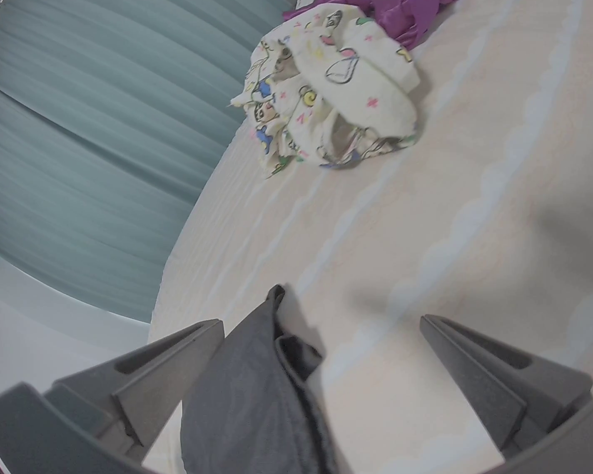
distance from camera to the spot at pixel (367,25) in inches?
around 5.2 inches
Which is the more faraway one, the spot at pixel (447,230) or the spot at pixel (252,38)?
the spot at pixel (252,38)
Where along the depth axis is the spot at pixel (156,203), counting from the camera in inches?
around 58.4 inches
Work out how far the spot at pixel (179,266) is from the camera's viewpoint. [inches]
around 33.0 inches
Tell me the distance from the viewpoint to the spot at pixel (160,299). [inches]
around 42.3 inches
